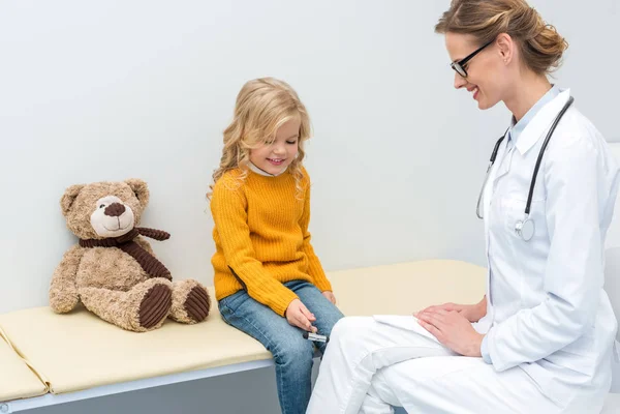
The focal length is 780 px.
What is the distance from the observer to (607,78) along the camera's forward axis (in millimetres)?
2971

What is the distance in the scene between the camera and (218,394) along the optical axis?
243 cm

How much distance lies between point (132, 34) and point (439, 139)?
3.69ft

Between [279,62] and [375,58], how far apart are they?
1.16 ft

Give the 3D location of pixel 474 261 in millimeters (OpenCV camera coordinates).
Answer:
(619, 204, 2930)

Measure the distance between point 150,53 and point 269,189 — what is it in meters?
0.53

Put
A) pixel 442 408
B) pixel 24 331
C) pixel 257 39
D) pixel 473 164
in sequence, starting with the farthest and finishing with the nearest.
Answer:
1. pixel 473 164
2. pixel 257 39
3. pixel 24 331
4. pixel 442 408

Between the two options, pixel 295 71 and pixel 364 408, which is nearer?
pixel 364 408

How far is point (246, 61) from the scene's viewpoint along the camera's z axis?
235 cm

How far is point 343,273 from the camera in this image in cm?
258

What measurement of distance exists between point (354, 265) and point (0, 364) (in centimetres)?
125

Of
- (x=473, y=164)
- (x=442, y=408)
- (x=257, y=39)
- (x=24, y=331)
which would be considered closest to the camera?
(x=442, y=408)

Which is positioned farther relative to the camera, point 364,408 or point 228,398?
point 228,398

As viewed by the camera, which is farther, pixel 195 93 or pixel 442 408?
pixel 195 93

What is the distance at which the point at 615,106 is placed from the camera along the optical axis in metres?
3.01

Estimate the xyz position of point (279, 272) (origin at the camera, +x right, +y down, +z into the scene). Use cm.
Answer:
(-8, 18, 211)

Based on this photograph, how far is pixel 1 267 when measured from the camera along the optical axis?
7.00ft

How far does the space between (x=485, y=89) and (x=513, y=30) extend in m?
0.14

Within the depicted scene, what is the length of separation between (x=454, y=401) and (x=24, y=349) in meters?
1.02

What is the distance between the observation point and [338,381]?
1690mm

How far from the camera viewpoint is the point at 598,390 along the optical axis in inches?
59.2

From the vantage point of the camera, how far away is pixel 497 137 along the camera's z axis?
111 inches

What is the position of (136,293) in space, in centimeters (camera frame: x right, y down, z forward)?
(-45, 22, 201)
